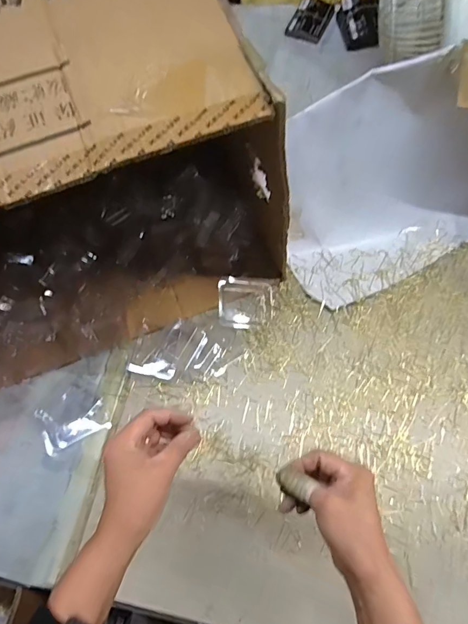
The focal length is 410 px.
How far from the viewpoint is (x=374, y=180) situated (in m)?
0.648

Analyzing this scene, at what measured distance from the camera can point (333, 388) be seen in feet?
1.898

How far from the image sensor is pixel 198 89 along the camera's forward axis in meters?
0.381

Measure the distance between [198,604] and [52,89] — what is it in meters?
0.573

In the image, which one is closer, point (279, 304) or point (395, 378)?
point (395, 378)

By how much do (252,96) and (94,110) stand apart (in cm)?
14.3

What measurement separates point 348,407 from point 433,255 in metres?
0.296

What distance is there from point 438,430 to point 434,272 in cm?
25.1

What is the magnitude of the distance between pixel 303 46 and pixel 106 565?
1.037 m

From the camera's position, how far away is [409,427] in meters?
0.545

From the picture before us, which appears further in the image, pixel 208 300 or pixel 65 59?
pixel 208 300

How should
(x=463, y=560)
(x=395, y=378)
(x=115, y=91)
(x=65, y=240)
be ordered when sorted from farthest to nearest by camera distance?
(x=65, y=240) → (x=395, y=378) → (x=463, y=560) → (x=115, y=91)

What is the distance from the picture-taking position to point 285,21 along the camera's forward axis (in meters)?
0.976

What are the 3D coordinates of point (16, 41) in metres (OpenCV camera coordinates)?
(-0.211, -0.262, 0.414)

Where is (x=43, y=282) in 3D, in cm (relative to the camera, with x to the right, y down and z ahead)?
(-28.0, -4.2, 61.2)

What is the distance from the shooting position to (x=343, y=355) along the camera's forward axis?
1.968 ft

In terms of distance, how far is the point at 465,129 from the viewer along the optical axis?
2.036 ft

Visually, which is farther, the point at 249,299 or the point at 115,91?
the point at 249,299

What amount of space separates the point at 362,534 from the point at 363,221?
487 millimetres

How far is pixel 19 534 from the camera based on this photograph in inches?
20.65

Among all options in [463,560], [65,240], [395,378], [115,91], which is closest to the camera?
[115,91]

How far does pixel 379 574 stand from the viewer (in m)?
0.319

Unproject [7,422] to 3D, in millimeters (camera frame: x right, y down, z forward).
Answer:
(-324, 159, 588)
